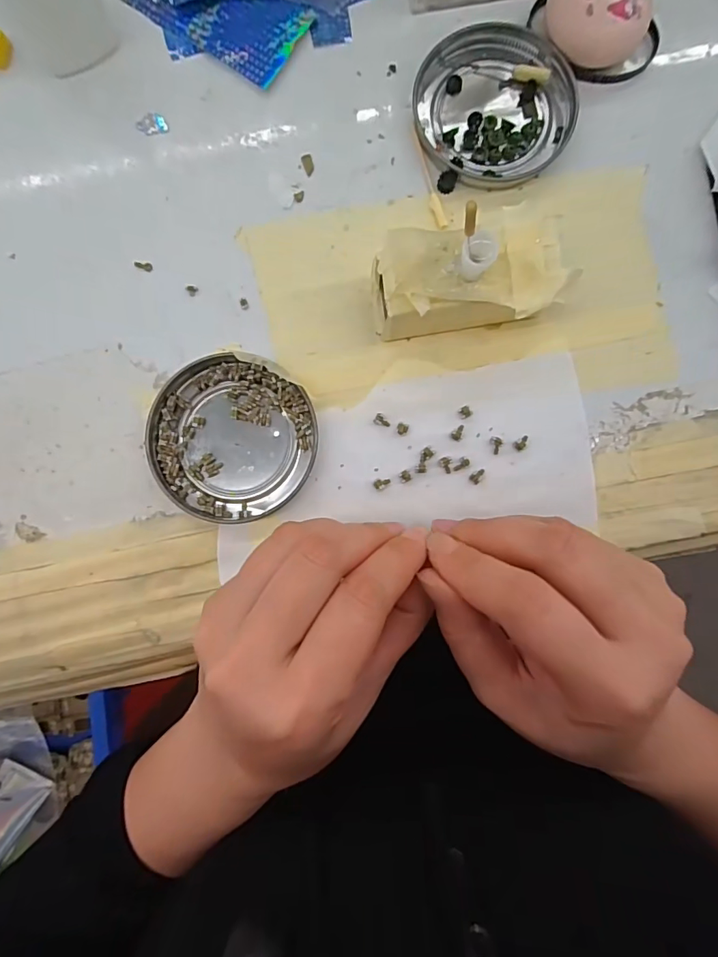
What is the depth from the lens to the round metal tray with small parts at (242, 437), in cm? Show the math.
Edges: (144, 438), (318, 437)
True size across the line of sight ≈ 8.4 cm
Size in the image = sqrt((318 - 144)^2 + (438 - 437)^2) = 174 px
Focal length ≈ 480 px
Depth = focal length * true size / size in the image = 480 * 8.4 / 174 = 23.2 cm
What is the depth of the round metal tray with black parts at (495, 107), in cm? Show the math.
Edges: (495, 22), (495, 189)
True size across the line of sight ≈ 8.4 cm
Size in the image = 189 - 22 = 167 px
Depth = focal length * true size / size in the image = 480 * 8.4 / 167 = 24.1 cm
